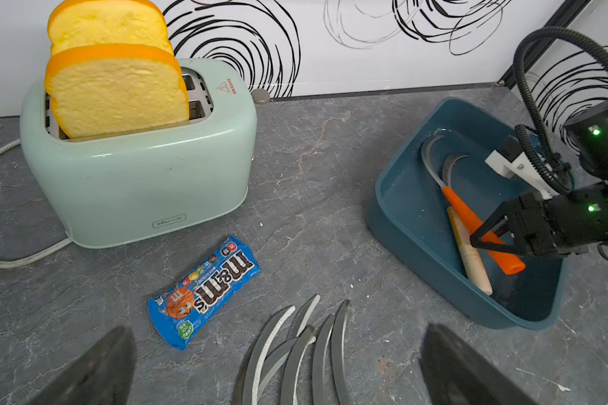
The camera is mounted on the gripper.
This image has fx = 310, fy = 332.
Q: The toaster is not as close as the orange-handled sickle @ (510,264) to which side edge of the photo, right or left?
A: Right
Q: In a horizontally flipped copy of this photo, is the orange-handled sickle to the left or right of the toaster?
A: Left
